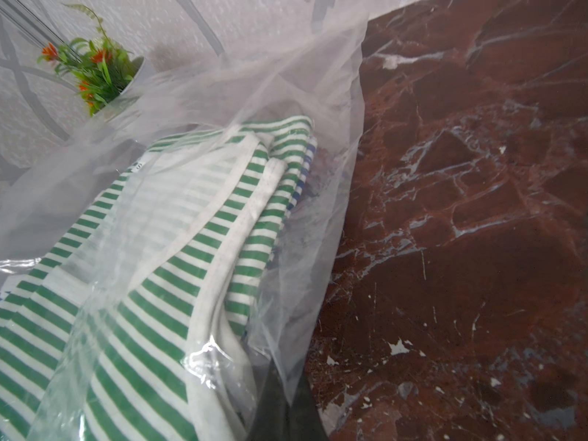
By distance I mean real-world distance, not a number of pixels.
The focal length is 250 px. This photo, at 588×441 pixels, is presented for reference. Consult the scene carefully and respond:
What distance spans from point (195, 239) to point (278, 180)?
6.7 centimetres

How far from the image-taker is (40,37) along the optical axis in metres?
0.542

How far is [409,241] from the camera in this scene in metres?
0.205

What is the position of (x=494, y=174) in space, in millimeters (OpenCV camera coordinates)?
(155, -34, 199)

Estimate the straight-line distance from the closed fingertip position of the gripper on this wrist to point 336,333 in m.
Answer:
0.114

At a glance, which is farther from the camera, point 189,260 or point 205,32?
point 205,32

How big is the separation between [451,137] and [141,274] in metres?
0.270

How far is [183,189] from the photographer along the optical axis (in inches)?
7.50

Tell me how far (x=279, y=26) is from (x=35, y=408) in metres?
0.525

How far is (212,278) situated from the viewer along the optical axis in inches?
5.43

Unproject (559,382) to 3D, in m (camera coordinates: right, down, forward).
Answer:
(0.143, 0.081, 0.139)

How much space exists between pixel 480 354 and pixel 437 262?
2.29 inches

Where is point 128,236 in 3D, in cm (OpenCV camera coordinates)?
(-13.0, 1.2, 18.9)

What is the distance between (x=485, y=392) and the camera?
0.489 feet

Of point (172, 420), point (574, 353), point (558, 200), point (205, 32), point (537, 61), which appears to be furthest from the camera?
point (205, 32)

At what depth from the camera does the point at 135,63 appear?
41.3cm

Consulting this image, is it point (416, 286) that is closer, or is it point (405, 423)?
point (405, 423)

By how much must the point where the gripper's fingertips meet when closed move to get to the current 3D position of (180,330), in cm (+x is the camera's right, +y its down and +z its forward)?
(-5.7, 0.3, 3.4)

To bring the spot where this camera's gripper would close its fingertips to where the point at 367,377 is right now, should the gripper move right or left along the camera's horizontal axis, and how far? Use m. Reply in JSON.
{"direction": "right", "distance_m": 0.055}

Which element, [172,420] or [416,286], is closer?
[172,420]

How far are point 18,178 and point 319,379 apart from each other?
2.469 feet

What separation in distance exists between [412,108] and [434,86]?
3.0cm

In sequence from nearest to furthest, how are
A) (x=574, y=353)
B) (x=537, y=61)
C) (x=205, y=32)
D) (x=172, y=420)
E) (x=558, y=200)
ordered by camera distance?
(x=172, y=420)
(x=574, y=353)
(x=558, y=200)
(x=537, y=61)
(x=205, y=32)

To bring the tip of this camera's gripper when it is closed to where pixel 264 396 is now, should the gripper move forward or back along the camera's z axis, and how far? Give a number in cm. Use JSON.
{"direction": "back", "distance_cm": 2.4}

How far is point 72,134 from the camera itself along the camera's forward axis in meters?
0.609

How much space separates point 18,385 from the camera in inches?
5.88

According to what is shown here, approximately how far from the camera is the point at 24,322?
6.69 inches
